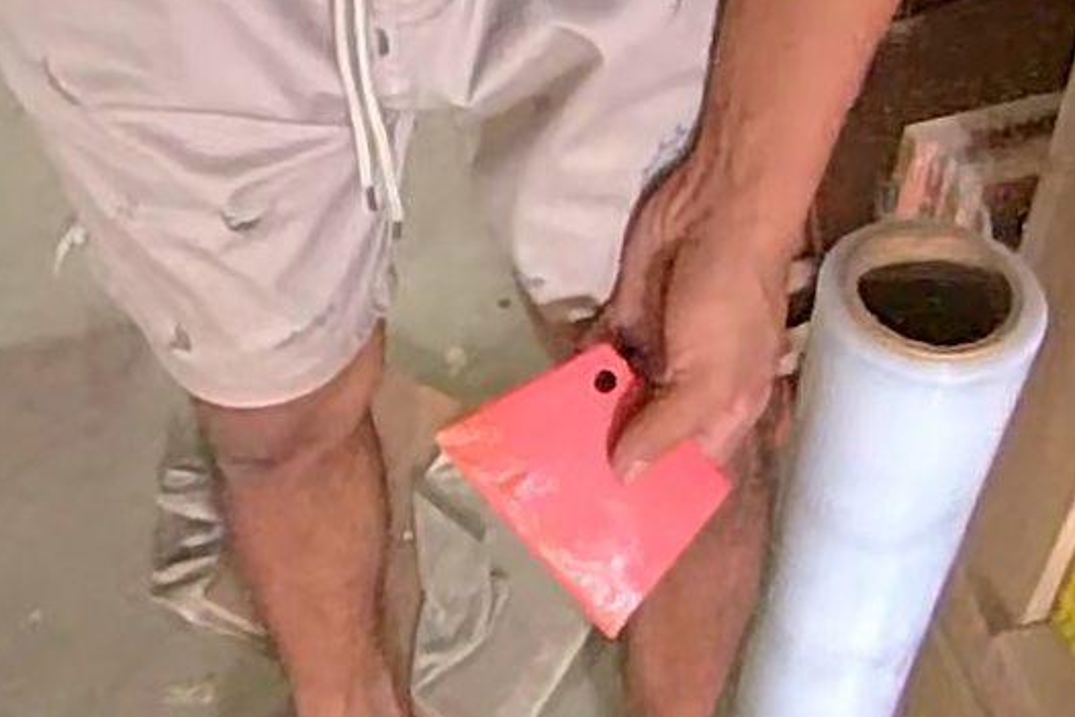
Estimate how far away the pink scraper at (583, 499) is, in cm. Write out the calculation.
Endpoints: (452, 423), (628, 622)
Physical size: about 11.2 cm
Size in pixels = sqrt((628 - 452)^2 + (622 - 423)^2) = 266 px
Focal length: about 1350 px
Distance = focal length * physical size / size in pixels = 1350 * 11.2 / 266 = 56.8 cm
